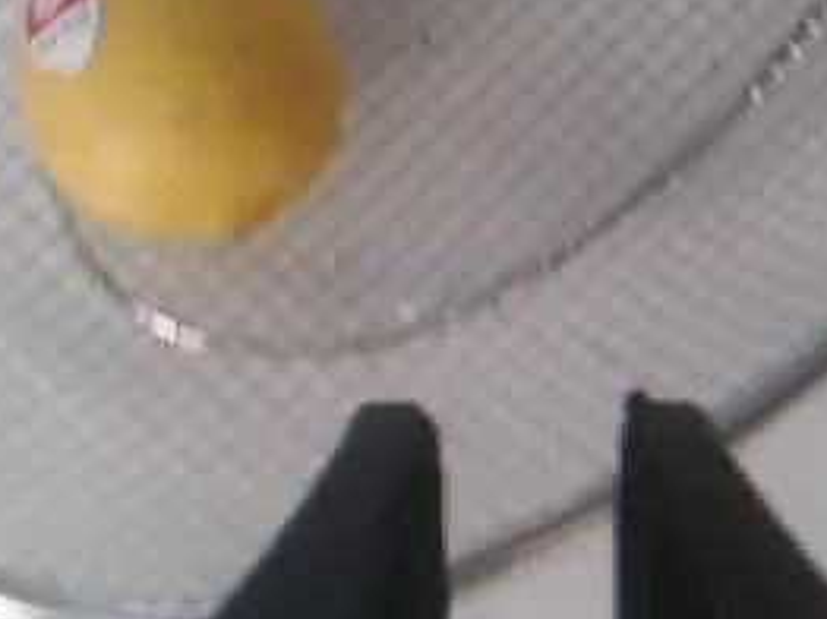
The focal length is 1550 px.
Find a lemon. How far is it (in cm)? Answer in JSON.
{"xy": [178, 45], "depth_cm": 26.9}
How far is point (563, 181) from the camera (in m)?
0.33
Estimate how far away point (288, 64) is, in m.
0.28
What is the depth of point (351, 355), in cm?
32.5
